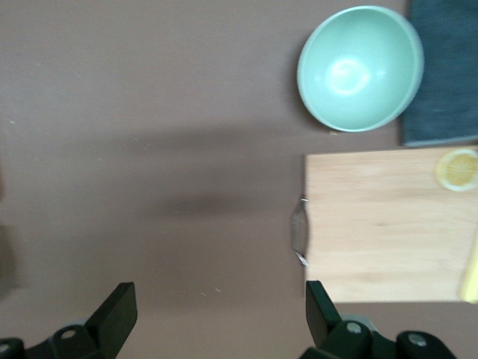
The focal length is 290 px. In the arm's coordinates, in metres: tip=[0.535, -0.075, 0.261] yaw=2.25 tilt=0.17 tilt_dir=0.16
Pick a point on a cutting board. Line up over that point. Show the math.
Cutting board: at (392, 235)
Spot straight below the gripper: (246, 175)
Error right in the image ≈ 0.212 m
Error up in the image ≈ -0.085 m
Image right, in the arm's axes = (cos(yaw), sin(yaw)) = (cos(2.25), sin(2.25)) = (-0.628, 0.778)
Image up, in the arm's axes = (-sin(yaw), cos(yaw)) = (-0.778, -0.628)
Move = error right × image right + error up × image up = 0.212 × (-0.628, 0.778) + (-0.085) × (-0.778, -0.628) = (-0.067, 0.218) m
Goal = tip + move = (0.535, -0.075) + (-0.067, 0.218) = (0.468, 0.143) m
Distance to move = √((-0.067)² + 0.218²) = 0.228 m
Lined up to begin with (within 0.02 m)? 0.228 ≥ 0.02, so no
